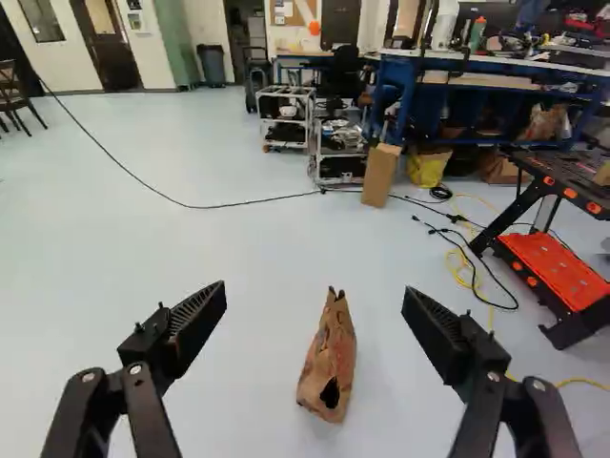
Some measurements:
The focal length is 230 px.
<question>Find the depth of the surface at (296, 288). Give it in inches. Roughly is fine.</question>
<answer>48</answer>
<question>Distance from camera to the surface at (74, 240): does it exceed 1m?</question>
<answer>Yes</answer>
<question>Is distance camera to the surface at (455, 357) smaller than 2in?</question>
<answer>No</answer>
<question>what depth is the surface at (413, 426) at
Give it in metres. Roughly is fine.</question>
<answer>0.79</answer>
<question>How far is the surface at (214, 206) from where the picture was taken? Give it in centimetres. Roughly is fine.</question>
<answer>175</answer>
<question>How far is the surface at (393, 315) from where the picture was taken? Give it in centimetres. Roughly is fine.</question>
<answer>111</answer>
